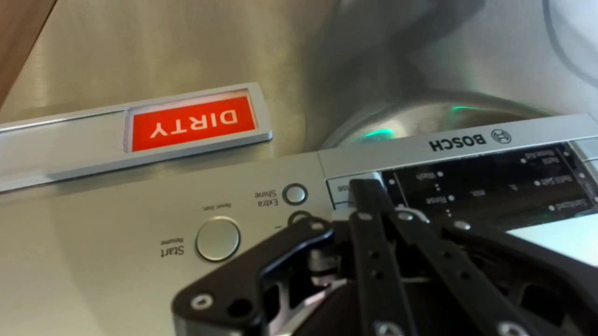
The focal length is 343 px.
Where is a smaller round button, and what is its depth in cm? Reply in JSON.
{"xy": [295, 194], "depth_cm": 18.1}
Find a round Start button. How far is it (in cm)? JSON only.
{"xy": [219, 239], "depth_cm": 16.7}
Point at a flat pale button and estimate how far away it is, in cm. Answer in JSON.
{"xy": [339, 195], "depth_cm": 18.1}
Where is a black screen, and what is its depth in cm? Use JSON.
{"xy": [485, 187], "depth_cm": 18.8}
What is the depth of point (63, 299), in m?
0.15
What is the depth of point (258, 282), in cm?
9.3
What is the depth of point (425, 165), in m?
0.19
